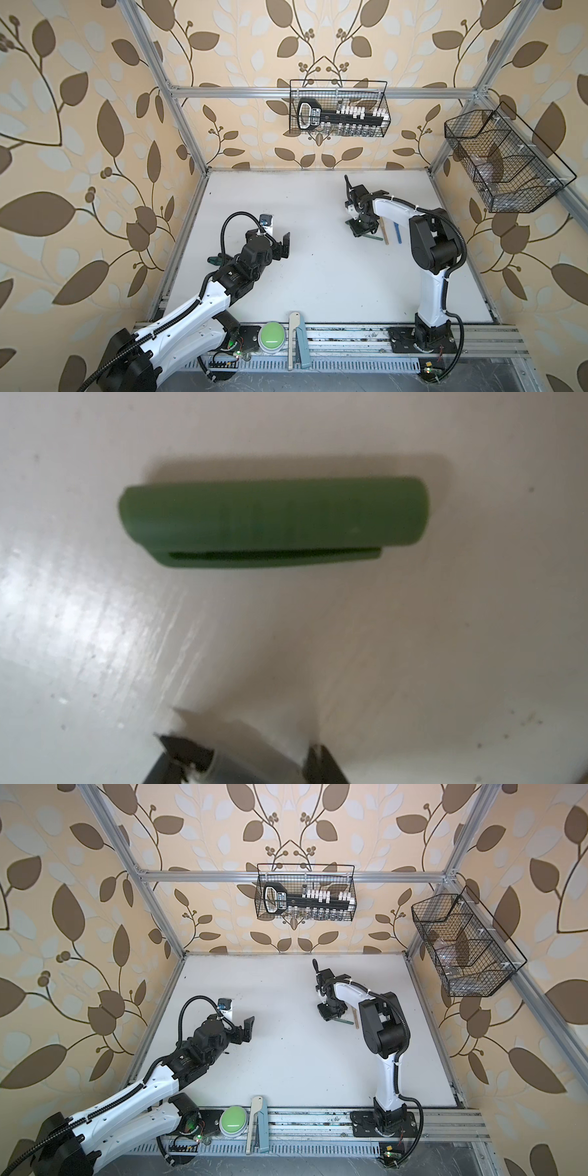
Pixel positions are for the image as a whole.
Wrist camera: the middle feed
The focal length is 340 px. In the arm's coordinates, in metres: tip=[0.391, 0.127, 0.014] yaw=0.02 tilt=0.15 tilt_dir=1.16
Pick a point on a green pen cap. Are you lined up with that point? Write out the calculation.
Green pen cap: at (271, 520)
Going straight down, the gripper lands at: (241, 766)
Gap right in the image ≈ 0.006 m
Gap up in the image ≈ 0.066 m
Image right, in the arm's axes = (cos(yaw), sin(yaw)) = (cos(0.02), sin(0.02)) = (1.000, 0.020)
Image up, in the arm's axes = (-sin(yaw), cos(yaw)) = (-0.020, 1.000)
Move = gap right * image right + gap up * image up = 0.006 * (1.000, 0.020) + 0.066 * (-0.020, 1.000) = (0.005, 0.066) m
Goal = tip + move = (0.391, 0.127) + (0.005, 0.066) = (0.396, 0.193) m
Length of the move = sqrt(0.005^2 + 0.066^2) = 0.066 m
Lined up (within 0.02 m)? 0.066 >= 0.02, so no
